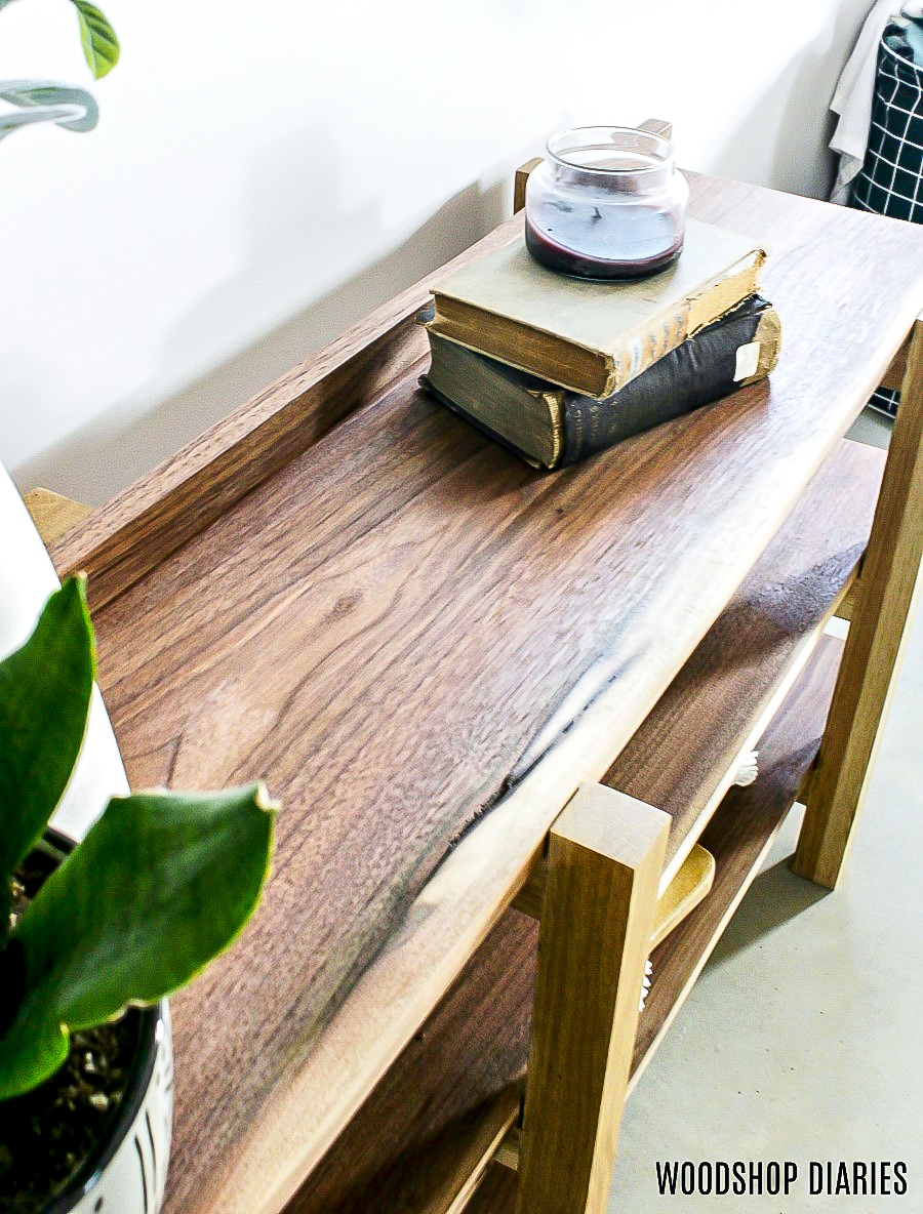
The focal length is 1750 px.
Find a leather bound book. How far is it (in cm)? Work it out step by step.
Position in the image: (614, 416)
Endpoints: (449, 407), (777, 358)
Apparent size = √((777 − 449)² + (407 − 358)²) = 332 px
Real size ≈ 20.4 cm
Distance = focal length × real size ÷ apparent size = 1750 × 20.4 ÷ 332 = 107.5 cm
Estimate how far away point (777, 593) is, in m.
1.340
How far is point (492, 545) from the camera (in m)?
1.002
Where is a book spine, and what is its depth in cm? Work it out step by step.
Position in the image: (676, 381)
Endpoints: (561, 452), (777, 325)
Apparent size = √((777 − 561)² + (452 − 325)²) = 251 px
Real size ≈ 15.5 cm
Distance = focal length × real size ÷ apparent size = 1750 × 15.5 ÷ 251 = 108.1 cm
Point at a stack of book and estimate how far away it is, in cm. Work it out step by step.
Position in the image: (597, 347)
Endpoints: (422, 380), (776, 315)
Apparent size = √((776 − 422)² + (380 − 315)²) = 360 px
Real size ≈ 21.9 cm
Distance = focal length × real size ÷ apparent size = 1750 × 21.9 ÷ 360 = 106.5 cm
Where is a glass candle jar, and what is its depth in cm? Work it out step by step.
Position in the image: (606, 204)
Endpoints: (526, 219), (687, 187)
Apparent size = √((687 − 526)² + (219 − 187)²) = 164 px
Real size ≈ 10.1 cm
Distance = focal length × real size ÷ apparent size = 1750 × 10.1 ÷ 164 = 107.8 cm
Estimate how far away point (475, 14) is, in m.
1.224
